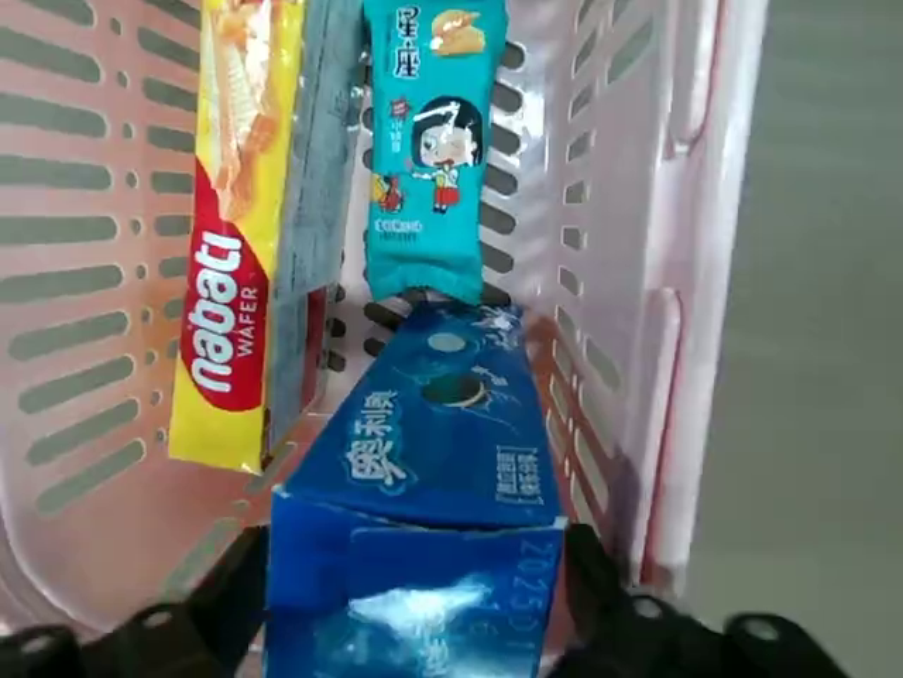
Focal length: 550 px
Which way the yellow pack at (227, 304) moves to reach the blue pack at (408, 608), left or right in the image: right.
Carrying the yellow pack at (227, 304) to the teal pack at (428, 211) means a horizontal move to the right in the frame.
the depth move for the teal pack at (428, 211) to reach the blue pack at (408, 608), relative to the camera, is closer
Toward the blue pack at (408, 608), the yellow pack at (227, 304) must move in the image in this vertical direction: down.
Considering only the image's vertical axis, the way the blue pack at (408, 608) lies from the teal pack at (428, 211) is down.
